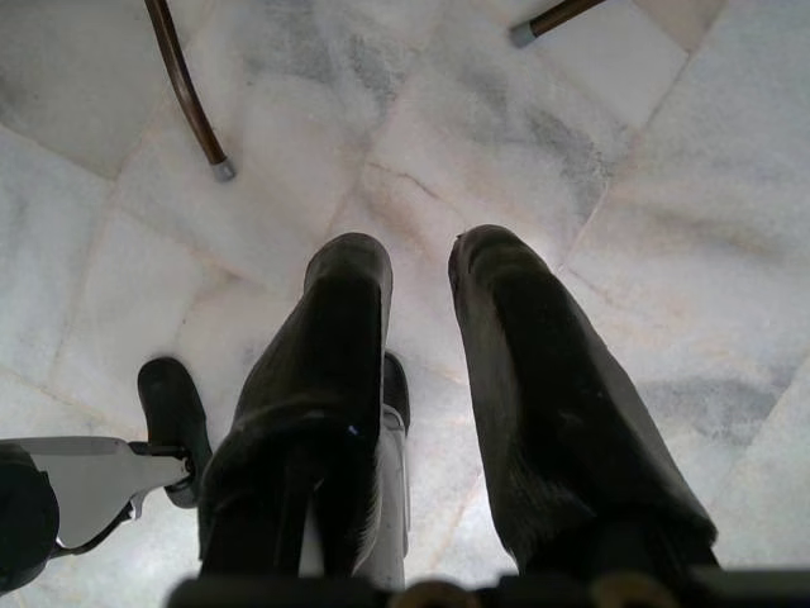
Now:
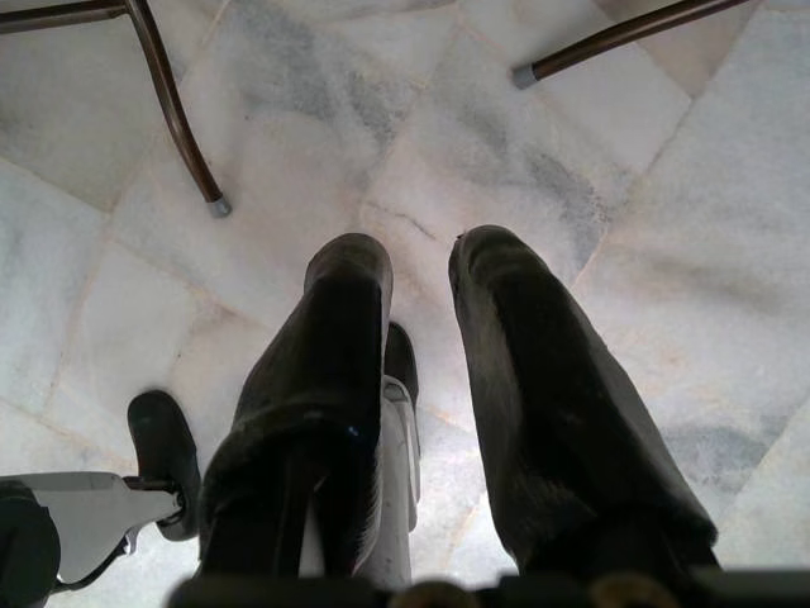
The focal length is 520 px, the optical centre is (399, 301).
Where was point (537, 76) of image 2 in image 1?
[535, 33]
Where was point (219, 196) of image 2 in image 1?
[223, 161]
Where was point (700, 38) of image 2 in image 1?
out of view
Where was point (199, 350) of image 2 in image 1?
[204, 314]
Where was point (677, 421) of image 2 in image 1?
[685, 374]
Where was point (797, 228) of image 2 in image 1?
[797, 178]
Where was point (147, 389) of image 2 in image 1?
[155, 356]
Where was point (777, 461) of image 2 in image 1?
[786, 413]
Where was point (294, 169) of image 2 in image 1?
[296, 132]
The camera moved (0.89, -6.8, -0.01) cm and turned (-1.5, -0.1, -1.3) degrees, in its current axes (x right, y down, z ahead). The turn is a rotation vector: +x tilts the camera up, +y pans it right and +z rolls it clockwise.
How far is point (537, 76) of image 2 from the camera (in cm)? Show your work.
In image 1: (535, 33)
Lens distortion: small
Without the rotation = (535, 33) rotated by (1.5, 0.1, 1.3) degrees = (544, 19)
Disparity in y = 19 - 76 = -57 px
Pixels from centre = 19 - 301 = -282 px
Depth = (focal length * move down - pixels from centre * move ahead) / disparity = (520 * (-6.8) - (-282) * (-0.01)) / (-57) = (-3536 - 2.82) / (-57) = -3538.82 / (-57) = 62.1 cm
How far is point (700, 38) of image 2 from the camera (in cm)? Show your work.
In image 1: out of view, so can't triangulate
Depth by eye ≈ 63.0 cm
